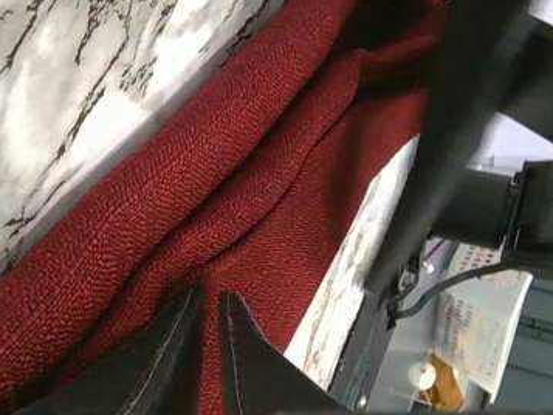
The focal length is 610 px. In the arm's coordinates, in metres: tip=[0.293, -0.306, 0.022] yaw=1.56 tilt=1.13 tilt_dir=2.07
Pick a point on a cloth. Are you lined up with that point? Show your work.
Cloth: pixel (240, 197)
Spot straight below the gripper: (169, 295)
Gap right in the image ≈ 0.015 m
Gap up in the image ≈ 0.023 m
Image right, in the arm's axes = (cos(yaw), sin(yaw)) = (cos(1.56), sin(1.56)) = (0.011, 1.000)
Image up, in the arm's axes = (-sin(yaw), cos(yaw)) = (-1.000, 0.011)
Move = gap right × image right + gap up × image up = 0.015 × (0.011, 1.000) + 0.023 × (-1.000, 0.011) = (-0.023, 0.015) m
New position = tip + move = (0.293, -0.306) + (-0.023, 0.015) = (0.270, -0.291) m
Length of the move = √((-0.023)² + 0.015²) = 0.027 m
Lined up (within 0.02 m)? 0.027 ≥ 0.02, so no
